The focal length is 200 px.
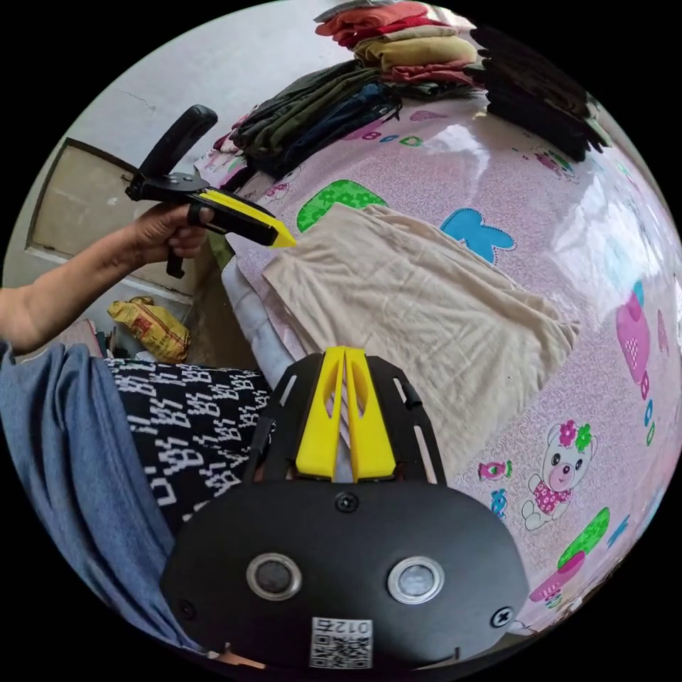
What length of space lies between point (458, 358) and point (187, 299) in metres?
2.773

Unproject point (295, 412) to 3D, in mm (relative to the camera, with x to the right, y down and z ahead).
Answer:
(-19, 27, 76)

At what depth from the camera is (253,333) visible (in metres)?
0.352

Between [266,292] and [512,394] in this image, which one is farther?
[266,292]

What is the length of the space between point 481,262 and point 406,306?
127mm

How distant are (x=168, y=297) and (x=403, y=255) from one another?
253.8cm

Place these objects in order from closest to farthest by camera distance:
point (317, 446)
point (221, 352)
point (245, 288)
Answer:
point (317, 446)
point (245, 288)
point (221, 352)

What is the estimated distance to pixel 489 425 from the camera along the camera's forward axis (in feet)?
0.653

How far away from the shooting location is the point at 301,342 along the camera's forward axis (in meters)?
0.297

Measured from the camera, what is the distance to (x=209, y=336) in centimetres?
179.3

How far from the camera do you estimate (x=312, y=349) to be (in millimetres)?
288

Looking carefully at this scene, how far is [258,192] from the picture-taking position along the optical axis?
18.04 inches

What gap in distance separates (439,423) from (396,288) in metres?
0.182

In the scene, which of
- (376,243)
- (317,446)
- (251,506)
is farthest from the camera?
(376,243)

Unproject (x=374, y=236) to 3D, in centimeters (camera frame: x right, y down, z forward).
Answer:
(4.6, -16.5, 27.5)

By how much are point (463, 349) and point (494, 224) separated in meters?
0.216

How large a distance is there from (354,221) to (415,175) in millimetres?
172

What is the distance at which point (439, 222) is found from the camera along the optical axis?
0.856 feet

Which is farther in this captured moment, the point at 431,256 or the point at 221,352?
the point at 221,352

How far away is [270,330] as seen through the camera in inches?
13.02

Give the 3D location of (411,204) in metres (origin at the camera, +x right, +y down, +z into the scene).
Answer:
(0.117, -0.240, 0.282)

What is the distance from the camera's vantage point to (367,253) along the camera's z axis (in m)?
0.273

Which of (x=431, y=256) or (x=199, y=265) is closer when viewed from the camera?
(x=431, y=256)
